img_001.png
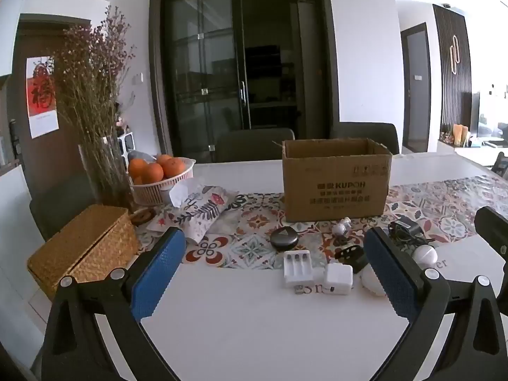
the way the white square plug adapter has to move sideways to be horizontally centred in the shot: left.
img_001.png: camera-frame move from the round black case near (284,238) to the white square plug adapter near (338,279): 7 centimeters right, 3 centimeters down and 11 centimeters back
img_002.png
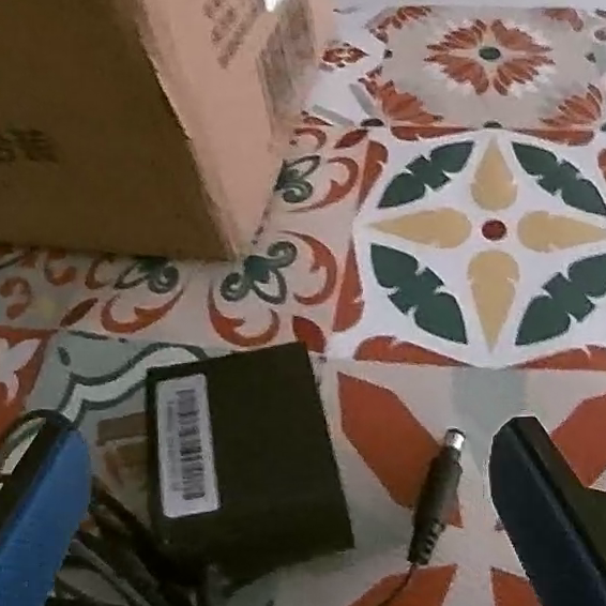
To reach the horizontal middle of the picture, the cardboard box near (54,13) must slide right.
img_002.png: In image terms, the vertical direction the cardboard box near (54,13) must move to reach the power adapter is down.
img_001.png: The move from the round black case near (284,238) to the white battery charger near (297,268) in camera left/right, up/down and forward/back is 2 centimeters right, 4 centimeters down and 5 centimeters back.
